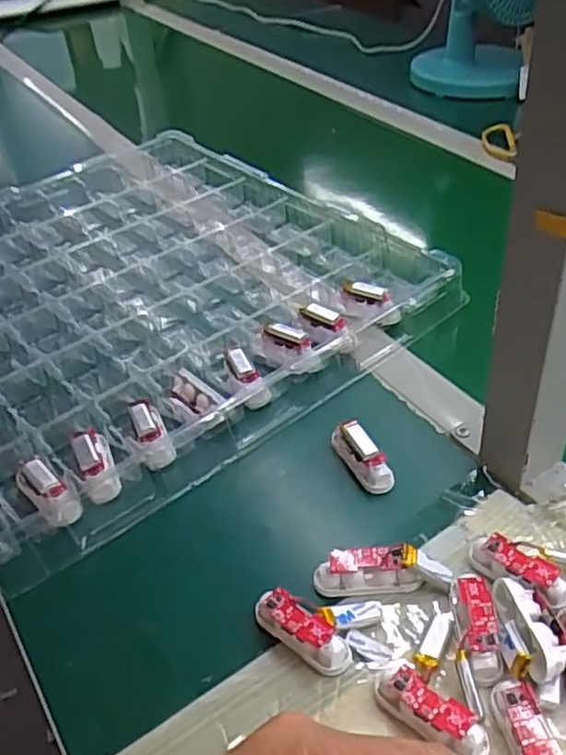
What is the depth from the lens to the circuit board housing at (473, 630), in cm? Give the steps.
Opposite edges: (465, 574), (491, 685)
Real size across the line of sight ~ 6.1 cm
Size in the image = sqrt((491 - 465)**2 + (685 - 574)**2) = 114 px
Focal length ~ 680 px
Depth = focal length * real size / size in the image = 680 * 6.1 / 114 = 36.4 cm
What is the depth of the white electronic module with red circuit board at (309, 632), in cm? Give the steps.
Opposite edges: (259, 598), (349, 667)
Real size across the line of sight ~ 6.2 cm
Size in the image = sqrt((349 - 259)**2 + (667 - 598)**2) = 113 px
Depth = focal length * real size / size in the image = 680 * 6.2 / 113 = 37.3 cm
